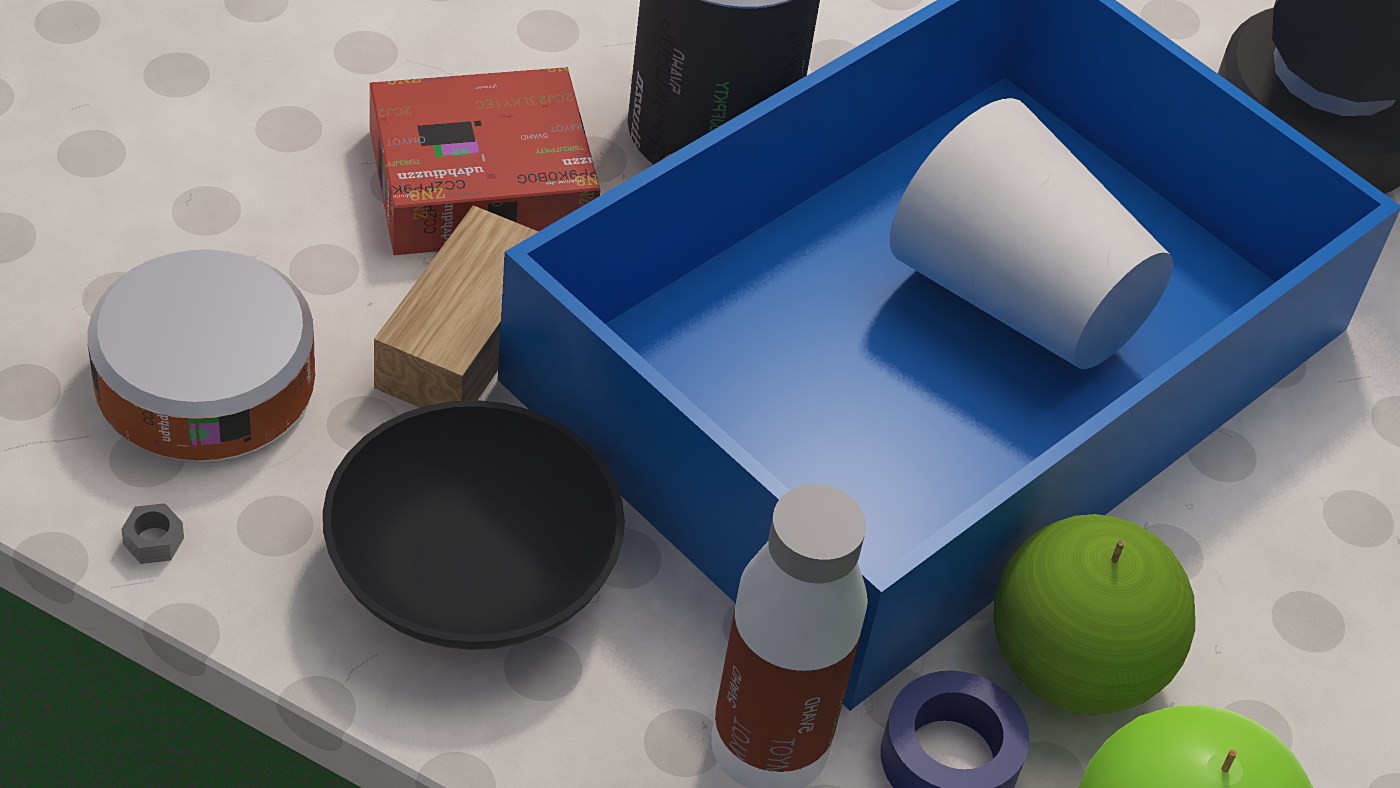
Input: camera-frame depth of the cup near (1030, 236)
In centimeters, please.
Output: roughly 97.3 centimetres
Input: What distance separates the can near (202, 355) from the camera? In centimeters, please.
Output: roughly 93.9 centimetres
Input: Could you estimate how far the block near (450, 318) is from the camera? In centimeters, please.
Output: roughly 97.0 centimetres
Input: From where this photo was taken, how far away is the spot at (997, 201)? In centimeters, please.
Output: roughly 97.9 centimetres
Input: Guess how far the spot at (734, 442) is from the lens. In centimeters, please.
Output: roughly 88.6 centimetres
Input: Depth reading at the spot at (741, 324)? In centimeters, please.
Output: roughly 101.9 centimetres
